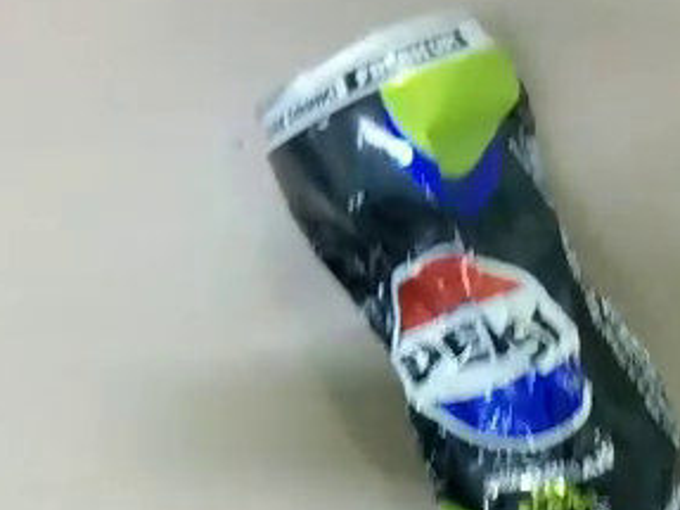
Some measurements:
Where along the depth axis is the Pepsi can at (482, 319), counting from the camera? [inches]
6.7 inches.

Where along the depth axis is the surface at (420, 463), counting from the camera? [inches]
8.9 inches.

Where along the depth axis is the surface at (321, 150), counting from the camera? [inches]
6.6 inches.

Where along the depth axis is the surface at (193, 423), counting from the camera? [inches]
9.2 inches.

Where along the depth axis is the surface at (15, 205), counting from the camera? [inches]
9.1 inches.

